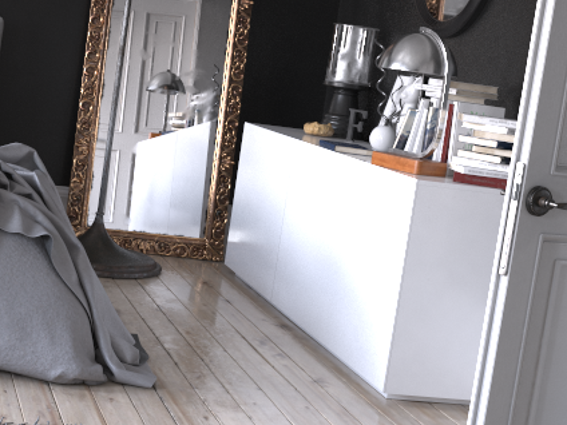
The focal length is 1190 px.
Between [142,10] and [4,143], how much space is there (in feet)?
3.78

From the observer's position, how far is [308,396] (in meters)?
4.64

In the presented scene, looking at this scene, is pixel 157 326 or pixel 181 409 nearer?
pixel 181 409

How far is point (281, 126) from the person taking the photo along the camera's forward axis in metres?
7.48

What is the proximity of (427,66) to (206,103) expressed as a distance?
8.49 feet

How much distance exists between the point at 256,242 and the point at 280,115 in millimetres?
1307

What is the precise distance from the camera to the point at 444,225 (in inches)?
184

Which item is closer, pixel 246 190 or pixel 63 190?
pixel 246 190

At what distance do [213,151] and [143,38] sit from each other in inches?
31.8

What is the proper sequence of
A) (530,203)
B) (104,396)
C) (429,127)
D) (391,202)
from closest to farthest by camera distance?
1. (530,203)
2. (104,396)
3. (391,202)
4. (429,127)

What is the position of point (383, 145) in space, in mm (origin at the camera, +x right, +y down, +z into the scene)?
(471, -325, 5757)

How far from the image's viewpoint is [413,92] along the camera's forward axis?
5527 millimetres

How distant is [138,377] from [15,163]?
112cm

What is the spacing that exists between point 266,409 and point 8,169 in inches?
52.9

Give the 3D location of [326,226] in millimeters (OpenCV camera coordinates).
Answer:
(192, 62, 5437)

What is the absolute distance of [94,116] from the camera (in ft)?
22.7

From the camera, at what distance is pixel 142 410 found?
411cm

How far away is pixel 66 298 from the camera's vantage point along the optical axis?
14.2 feet

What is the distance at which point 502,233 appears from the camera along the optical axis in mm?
3169

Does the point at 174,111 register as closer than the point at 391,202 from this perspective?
No

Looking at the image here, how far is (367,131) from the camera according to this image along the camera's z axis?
6835 millimetres

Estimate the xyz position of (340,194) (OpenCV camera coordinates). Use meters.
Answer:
(0.25, -0.08, 5.32)

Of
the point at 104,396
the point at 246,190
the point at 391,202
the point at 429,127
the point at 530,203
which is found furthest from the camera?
the point at 246,190
